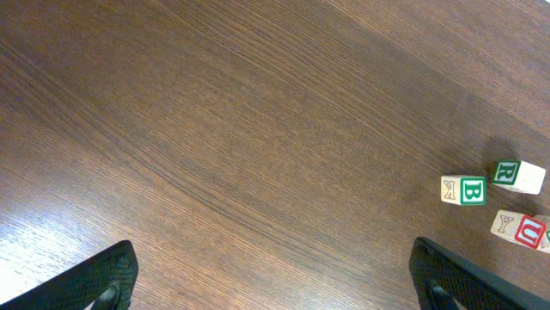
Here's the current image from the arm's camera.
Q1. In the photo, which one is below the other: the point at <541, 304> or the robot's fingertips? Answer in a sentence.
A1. The point at <541, 304> appears below the robot's fingertips in the photo.

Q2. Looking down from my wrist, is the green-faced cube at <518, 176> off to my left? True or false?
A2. False

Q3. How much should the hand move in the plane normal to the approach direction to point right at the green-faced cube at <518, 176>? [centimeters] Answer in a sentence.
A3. The sideways and vertical offset from the gripper's axis to the green-faced cube at <518, 176> is 26.7 centimeters to the right and 8.2 centimeters down.

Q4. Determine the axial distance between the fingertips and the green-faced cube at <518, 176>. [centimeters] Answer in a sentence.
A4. The approach-axis offset between the TCP and the green-faced cube at <518, 176> is 19.2 centimeters.

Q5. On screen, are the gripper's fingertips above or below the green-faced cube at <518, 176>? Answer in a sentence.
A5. The gripper's fingertips appear below the green-faced cube at <518, 176> in the picture.

